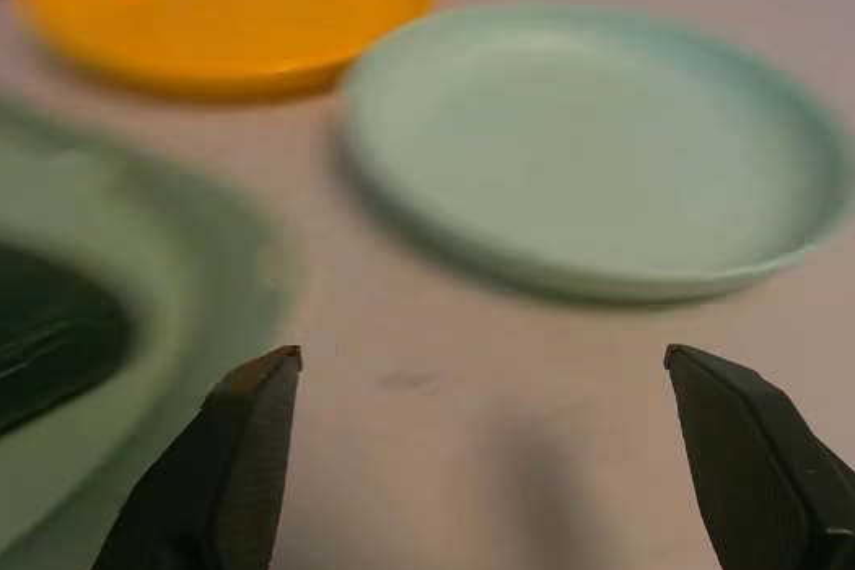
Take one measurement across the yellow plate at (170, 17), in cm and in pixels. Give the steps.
True size ≈ 16.8 cm
Edges: (31, 17), (411, 17)
Size in the image = 411 − 31 = 380 px
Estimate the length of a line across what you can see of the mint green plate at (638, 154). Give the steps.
True size ≈ 18.2 cm
Edges: (348, 143), (854, 163)
Size in the image = √((854 − 348)² + (163 − 143)²) = 506 px
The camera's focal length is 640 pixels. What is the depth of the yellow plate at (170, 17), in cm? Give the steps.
Distance = focal length × true size ÷ size in the image = 640 × 16.8 ÷ 380 = 28.3 cm
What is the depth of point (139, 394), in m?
0.173
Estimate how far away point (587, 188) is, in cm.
24.4
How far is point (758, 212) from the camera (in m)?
0.235
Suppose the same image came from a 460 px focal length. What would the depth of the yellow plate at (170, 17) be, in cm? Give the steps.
Distance = focal length × true size ÷ size in the image = 460 × 16.8 ÷ 380 = 20.3 cm
